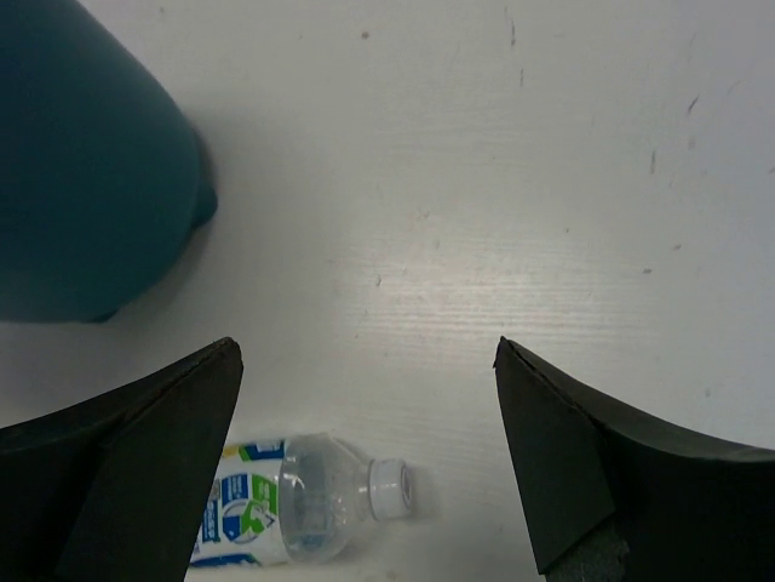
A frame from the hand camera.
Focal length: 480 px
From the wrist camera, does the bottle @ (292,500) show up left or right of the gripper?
left

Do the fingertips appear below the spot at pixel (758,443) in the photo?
no

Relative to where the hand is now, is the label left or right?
left

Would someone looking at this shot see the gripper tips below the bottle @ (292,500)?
no

